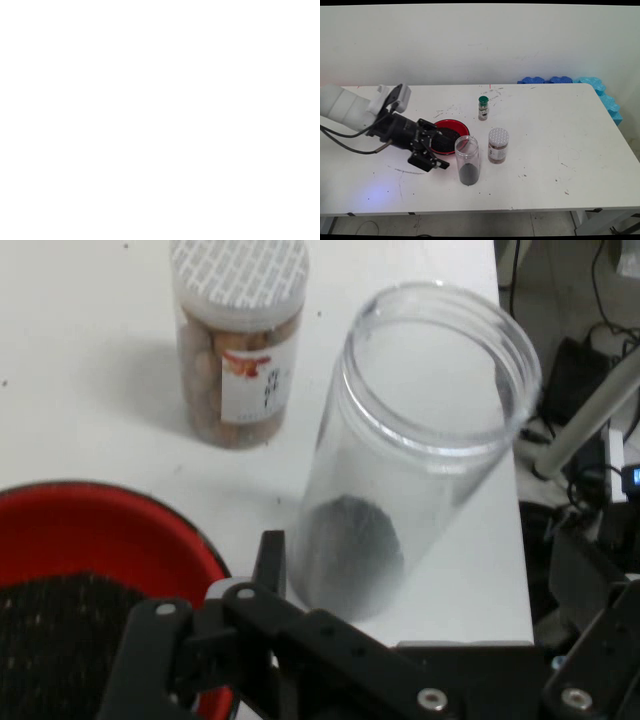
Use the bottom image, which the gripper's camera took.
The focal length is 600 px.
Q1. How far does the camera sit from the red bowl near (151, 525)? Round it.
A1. It's 28 centimeters away.

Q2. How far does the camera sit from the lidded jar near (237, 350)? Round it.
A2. It's 29 centimeters away.

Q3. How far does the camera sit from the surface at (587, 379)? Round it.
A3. It's 115 centimeters away.

